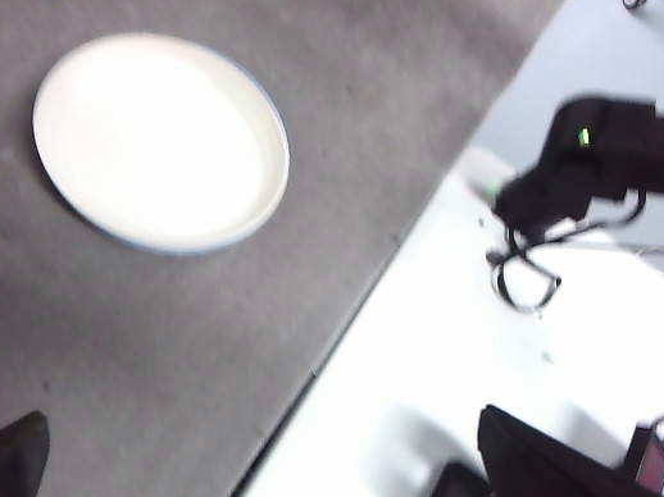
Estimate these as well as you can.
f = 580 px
(1) Is the white plate more than 47 centimeters in width? Yes or no?
Solution: no
(2) Depth reading at the white plate?
Solution: about 49.8 centimeters
